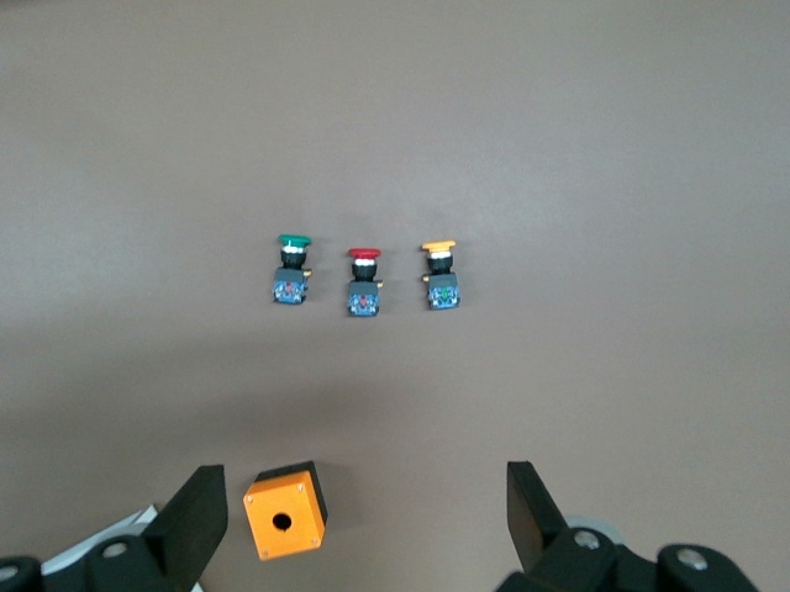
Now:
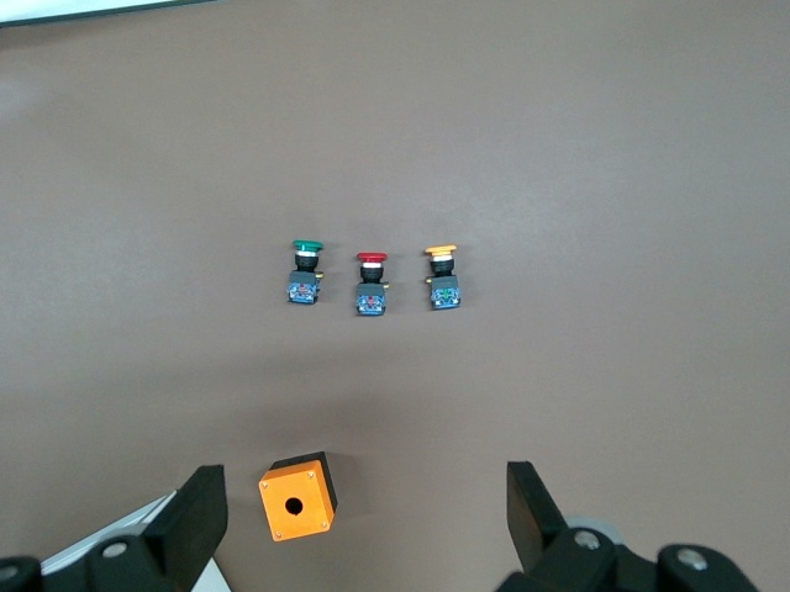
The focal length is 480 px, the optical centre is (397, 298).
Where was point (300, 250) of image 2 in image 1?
[286, 246]
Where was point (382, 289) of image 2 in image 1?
[375, 287]
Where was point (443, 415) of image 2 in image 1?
[440, 420]
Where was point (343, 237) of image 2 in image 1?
[333, 231]
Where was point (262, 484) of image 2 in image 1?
[247, 498]
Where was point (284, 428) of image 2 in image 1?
[270, 437]
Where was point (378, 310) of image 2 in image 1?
[371, 310]
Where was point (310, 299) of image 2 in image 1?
[297, 298]
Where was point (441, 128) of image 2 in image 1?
[439, 114]
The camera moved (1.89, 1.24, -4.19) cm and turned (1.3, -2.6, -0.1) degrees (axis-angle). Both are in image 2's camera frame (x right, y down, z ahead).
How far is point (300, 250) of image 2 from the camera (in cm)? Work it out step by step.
In image 1: (286, 246)
Lens distortion: small
With the camera's turn undone = (286, 246) rotated by (-1.3, 2.6, 0.1) degrees = (309, 257)
Shift in x = 309 - 300 = 9 px, too small to triangulate
Estimated depth: about 59.1 cm
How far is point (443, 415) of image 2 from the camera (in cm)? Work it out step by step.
In image 1: (440, 420)
Lens distortion: small
With the camera's turn undone = (440, 420) rotated by (-1.3, 2.6, 0.1) degrees = (462, 432)
Shift in x = 462 - 443 = 19 px
Pixels from centre = 462 - 397 = 65 px
Depth = (focal length * move right - pixels from centre * move ahead) / shift = (480 * 1.89 - 65 * (-4.19)) / 19 = (907.2 - (-272.35)) / 19 = 1179.55 / 19 = 62.1 cm
